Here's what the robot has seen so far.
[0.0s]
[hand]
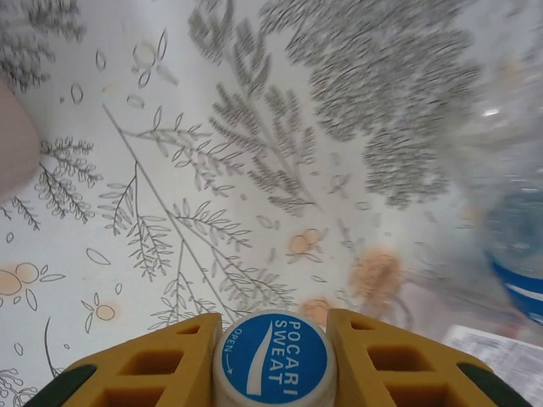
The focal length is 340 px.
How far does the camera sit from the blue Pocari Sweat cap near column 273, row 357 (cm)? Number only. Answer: 7.6
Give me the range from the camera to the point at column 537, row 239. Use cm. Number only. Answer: 14.7
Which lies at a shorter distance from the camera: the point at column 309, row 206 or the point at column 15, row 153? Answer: point at column 15, row 153
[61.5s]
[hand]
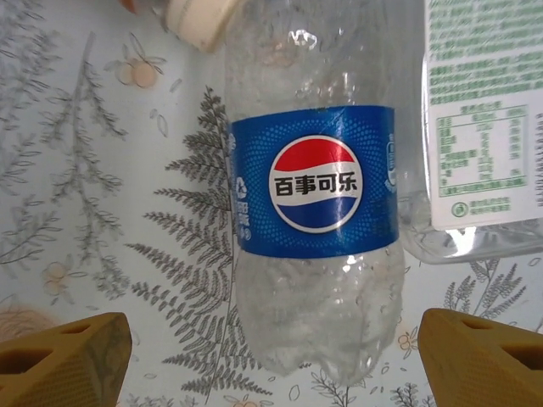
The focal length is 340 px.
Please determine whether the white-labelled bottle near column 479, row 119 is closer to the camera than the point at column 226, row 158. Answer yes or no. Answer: Yes.
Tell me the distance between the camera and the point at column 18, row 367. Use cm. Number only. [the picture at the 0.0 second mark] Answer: 15.6
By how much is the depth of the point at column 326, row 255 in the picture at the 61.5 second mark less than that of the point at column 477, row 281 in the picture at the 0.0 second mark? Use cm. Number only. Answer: 10.9
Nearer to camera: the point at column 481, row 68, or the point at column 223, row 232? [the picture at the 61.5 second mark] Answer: point at column 481, row 68
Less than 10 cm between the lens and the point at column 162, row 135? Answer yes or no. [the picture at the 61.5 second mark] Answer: No.
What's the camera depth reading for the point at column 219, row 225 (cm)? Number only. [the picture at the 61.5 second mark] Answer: 15.7
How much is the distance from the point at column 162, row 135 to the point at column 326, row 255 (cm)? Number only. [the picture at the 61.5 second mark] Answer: 9.3
